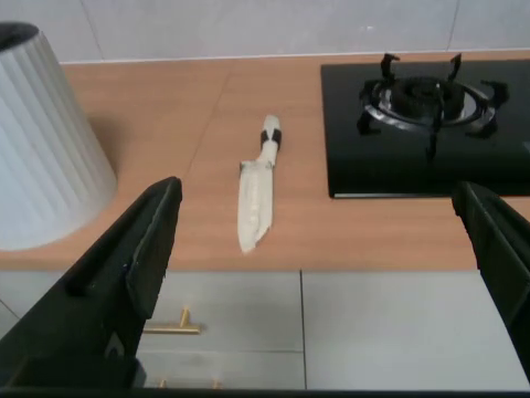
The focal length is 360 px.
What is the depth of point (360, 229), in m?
0.399
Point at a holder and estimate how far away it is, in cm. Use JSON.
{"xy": [13, 132], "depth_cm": 34.2}
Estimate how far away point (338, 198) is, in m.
0.431
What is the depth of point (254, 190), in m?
0.425
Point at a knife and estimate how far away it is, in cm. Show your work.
Pixel: (258, 198)
Edge pixels: (240, 182), (273, 185)
Apparent size = sqrt((273 - 240)**2 + (185 - 182)**2) = 33 px
Real size ~ 3.9 cm
Depth = focal length * real size / apparent size = 360 * 3.9 / 33 = 42.5 cm
